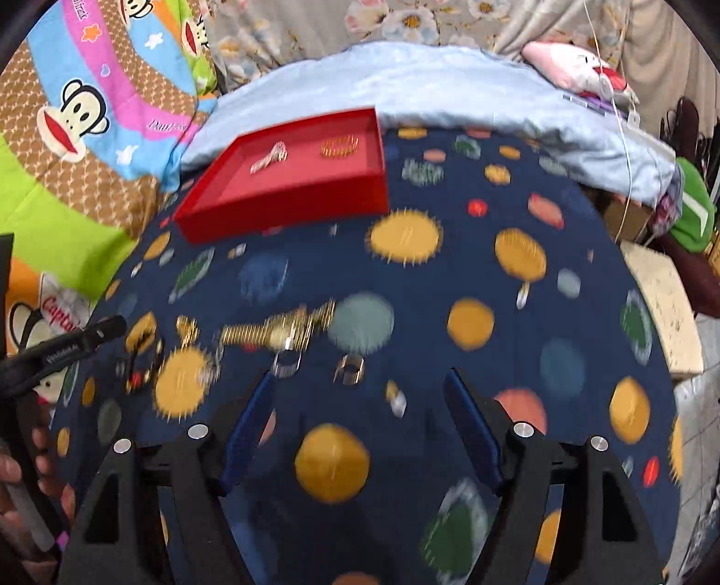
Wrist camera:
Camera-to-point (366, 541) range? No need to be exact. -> 5 inches
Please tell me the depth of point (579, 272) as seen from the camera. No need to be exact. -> 8 inches
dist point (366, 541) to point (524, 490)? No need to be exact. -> 5 inches
